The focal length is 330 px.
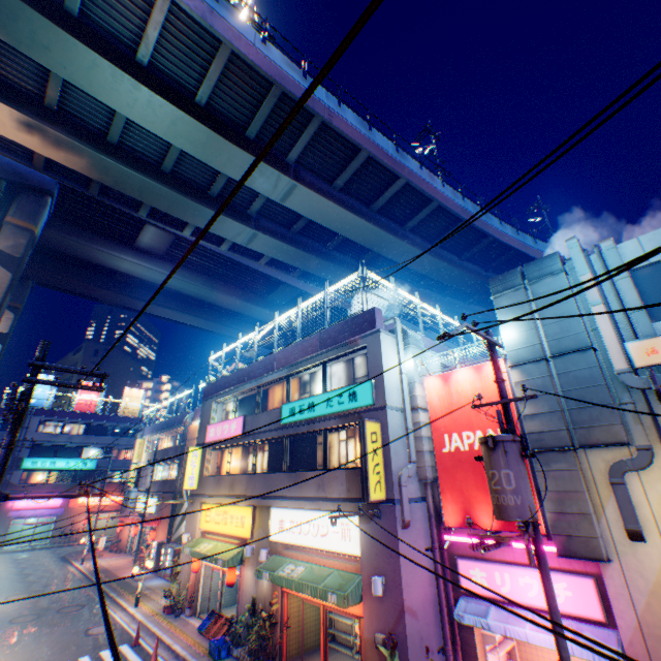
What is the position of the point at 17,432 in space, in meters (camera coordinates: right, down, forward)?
(-7.69, 2.50, 8.11)

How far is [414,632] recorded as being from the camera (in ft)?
30.8

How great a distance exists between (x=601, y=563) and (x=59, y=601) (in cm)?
2899

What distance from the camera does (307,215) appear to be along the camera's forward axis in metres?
22.8

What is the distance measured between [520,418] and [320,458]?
806 cm

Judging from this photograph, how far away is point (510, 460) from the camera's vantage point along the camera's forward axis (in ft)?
22.2

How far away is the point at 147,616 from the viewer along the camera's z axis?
690 inches

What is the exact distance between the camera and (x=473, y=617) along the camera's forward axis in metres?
9.59

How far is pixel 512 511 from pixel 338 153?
20.3 meters

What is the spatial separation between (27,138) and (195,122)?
9.16 metres

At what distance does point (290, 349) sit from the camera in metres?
17.1

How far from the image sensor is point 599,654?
8.97ft

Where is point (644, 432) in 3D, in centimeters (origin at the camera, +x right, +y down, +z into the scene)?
(772, 250, 812)

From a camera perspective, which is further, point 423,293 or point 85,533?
point 85,533

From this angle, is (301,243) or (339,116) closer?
(339,116)

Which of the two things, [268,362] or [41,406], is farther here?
[41,406]

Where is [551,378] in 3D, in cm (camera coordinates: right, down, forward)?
(639, 139, 958)

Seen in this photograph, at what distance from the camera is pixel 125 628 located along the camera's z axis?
16.6 metres

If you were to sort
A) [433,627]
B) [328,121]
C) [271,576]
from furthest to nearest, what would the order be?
[328,121]
[271,576]
[433,627]

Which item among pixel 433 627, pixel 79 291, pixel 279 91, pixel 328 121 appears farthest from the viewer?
pixel 79 291

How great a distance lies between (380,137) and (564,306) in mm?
17203

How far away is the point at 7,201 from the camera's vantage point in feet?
71.5

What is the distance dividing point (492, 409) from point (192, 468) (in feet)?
59.8
